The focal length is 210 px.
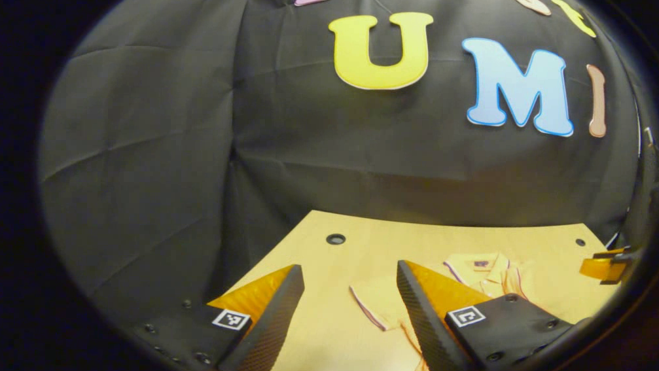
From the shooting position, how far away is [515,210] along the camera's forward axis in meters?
0.465

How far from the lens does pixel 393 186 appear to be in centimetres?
62.4

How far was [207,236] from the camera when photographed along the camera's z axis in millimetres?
772

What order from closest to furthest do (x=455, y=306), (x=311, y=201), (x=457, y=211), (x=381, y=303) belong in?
(x=455, y=306) → (x=381, y=303) → (x=457, y=211) → (x=311, y=201)

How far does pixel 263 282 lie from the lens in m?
0.115

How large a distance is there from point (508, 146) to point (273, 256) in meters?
0.718

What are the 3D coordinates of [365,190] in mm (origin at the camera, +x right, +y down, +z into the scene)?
(116, 20, 668)

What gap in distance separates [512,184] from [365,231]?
485 mm

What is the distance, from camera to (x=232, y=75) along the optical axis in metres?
0.756

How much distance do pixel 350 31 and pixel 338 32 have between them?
0.138 feet

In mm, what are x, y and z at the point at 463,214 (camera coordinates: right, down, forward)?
(417, 114, 556)

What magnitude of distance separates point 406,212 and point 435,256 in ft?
0.709

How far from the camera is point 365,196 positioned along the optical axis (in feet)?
2.217

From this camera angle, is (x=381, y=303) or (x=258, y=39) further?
(x=258, y=39)

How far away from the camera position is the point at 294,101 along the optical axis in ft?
2.181

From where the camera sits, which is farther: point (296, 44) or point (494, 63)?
point (296, 44)

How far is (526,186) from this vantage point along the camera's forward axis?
420 millimetres

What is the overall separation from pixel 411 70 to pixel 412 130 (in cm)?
20.5

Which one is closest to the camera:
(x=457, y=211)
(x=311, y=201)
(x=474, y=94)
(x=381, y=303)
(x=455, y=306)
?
(x=455, y=306)

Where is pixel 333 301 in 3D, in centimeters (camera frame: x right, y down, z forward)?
(0.1, 25.4, 34.7)

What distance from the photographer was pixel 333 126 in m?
0.636

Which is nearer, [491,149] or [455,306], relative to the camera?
[455,306]

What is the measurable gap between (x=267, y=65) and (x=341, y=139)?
459 millimetres
